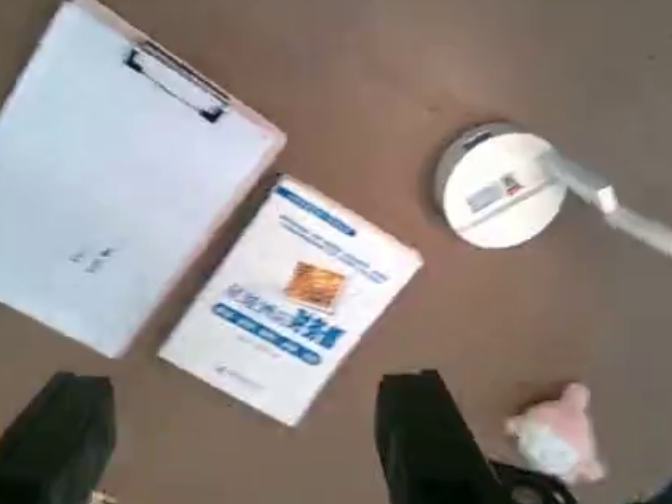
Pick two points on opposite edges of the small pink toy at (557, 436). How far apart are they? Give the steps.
Real size ≈ 8.3 cm
Opposite edges: (517, 445), (592, 430)
Size in the image = √((592 - 517)² + (445 - 430)²) = 76 px
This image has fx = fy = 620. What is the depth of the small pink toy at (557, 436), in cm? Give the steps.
Depth = focal length × real size / size in the image = 620 × 8.3 / 76 = 67.7 cm
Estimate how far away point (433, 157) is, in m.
0.599
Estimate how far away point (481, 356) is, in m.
0.695
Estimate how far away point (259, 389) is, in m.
0.674
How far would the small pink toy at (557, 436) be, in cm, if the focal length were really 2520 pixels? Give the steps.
Depth = focal length × real size / size in the image = 2520 × 8.3 / 76 = 275.2 cm
